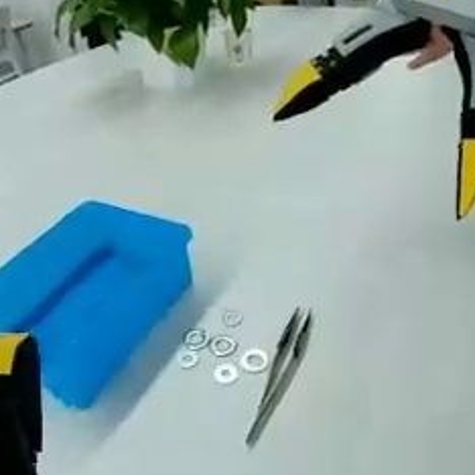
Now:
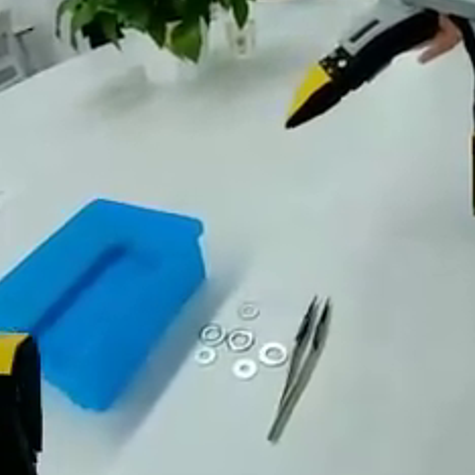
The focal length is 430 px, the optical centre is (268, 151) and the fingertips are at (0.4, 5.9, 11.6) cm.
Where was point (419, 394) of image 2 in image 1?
[398, 407]
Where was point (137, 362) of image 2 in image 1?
[120, 362]
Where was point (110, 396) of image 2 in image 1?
[93, 395]
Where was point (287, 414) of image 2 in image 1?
[266, 419]
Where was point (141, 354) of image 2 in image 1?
[124, 354]
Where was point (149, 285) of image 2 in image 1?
[136, 287]
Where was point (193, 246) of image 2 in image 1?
[182, 252]
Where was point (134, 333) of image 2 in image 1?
[120, 334]
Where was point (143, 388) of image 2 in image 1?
[125, 388]
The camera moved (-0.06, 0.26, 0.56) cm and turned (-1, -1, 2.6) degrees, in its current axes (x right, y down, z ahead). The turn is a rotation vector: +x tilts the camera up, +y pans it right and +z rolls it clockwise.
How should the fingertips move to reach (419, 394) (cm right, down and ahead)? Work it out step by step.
In image 1: (398, 407)
Lens distortion: too large to triangulate
Depth by eye ≈ 22.2 cm
Right of the camera ≈ 9.3 cm
Down from the camera ≈ 15.0 cm
From the fingertips = (right, down, depth) - fingertips = (9.3, 15.0, 22.2) - (0.4, 5.9, 11.6) = (8.9, 9.1, 10.6) cm
Is that point where the fingertips would close? no
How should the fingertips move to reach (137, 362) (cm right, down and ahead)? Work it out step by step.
In image 1: (120, 362)
Lens distortion: too large to triangulate
Depth by eye ≈ 26.0 cm
Right of the camera ≈ -9.0 cm
Down from the camera ≈ 14.5 cm
From the fingertips = (right, down, depth) - fingertips = (-9.0, 14.5, 26.0) - (0.4, 5.9, 11.6) = (-9.4, 8.6, 14.4) cm
Is that point where the fingertips would close? no
